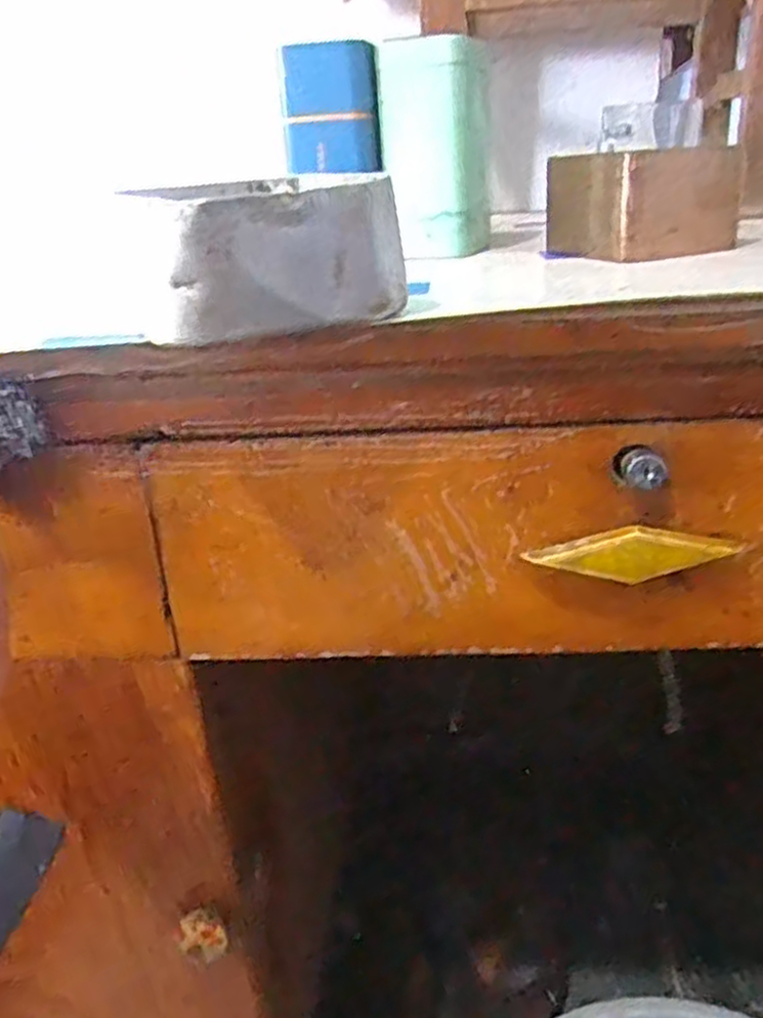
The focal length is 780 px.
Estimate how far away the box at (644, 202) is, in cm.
53.5
